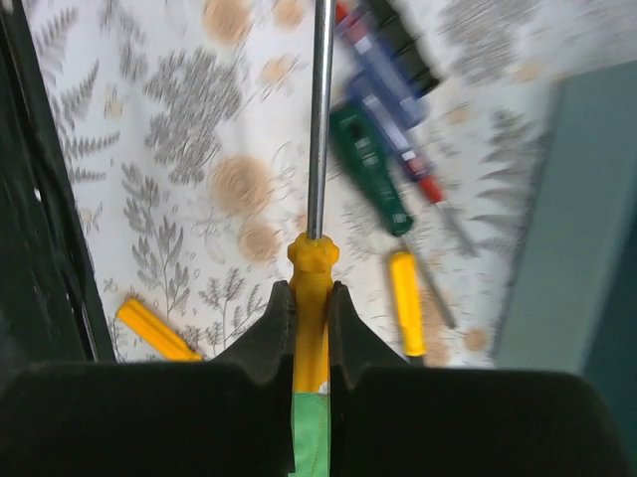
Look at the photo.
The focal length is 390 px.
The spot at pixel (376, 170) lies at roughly 0.253 m from the camera.
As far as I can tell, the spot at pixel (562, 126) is 0.273 m from the camera.
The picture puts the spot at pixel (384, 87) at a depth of 0.252 m.
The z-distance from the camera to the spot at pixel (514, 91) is 0.280 m.
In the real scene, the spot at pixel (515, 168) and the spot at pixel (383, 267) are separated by 0.125 m, point to point.
